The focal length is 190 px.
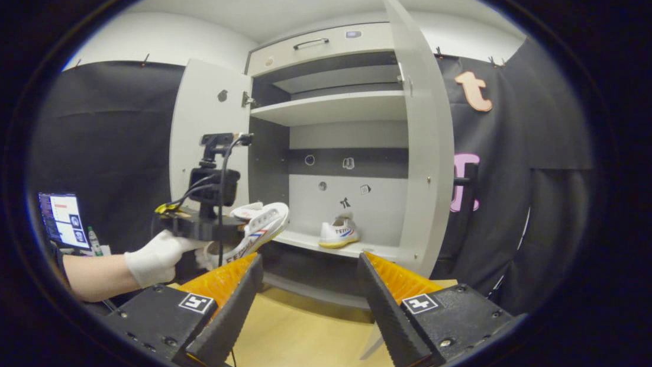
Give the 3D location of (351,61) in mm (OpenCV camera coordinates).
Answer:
(85, -403, 444)

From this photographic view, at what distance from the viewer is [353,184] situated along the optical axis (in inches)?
27.46

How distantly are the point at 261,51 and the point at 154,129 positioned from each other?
69.2cm

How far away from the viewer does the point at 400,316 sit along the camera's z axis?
64 millimetres

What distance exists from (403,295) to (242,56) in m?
1.871

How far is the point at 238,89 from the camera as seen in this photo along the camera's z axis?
0.474 metres

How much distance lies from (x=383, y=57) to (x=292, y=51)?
275 millimetres

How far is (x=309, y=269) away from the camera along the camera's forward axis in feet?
2.098

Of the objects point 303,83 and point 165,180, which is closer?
point 303,83

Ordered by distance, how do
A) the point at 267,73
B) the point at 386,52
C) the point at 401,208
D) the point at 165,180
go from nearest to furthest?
the point at 386,52, the point at 267,73, the point at 401,208, the point at 165,180

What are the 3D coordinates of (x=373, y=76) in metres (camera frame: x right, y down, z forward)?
(0.175, -0.425, 0.559)

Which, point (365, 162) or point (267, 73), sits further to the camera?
point (365, 162)

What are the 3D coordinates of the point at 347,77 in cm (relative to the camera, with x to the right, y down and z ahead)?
(8.6, -42.7, 57.7)

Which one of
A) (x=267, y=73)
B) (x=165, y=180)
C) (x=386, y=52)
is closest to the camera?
(x=386, y=52)

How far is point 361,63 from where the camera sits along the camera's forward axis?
450 millimetres

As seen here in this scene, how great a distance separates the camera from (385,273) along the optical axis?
0.373ft

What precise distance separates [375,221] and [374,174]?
19.2cm

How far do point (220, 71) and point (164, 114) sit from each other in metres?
0.595

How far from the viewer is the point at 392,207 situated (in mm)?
649

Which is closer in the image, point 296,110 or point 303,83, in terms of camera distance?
point 296,110

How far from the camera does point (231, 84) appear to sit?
44.7 cm

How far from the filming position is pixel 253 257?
13.7 centimetres

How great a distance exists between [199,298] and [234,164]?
1.665ft
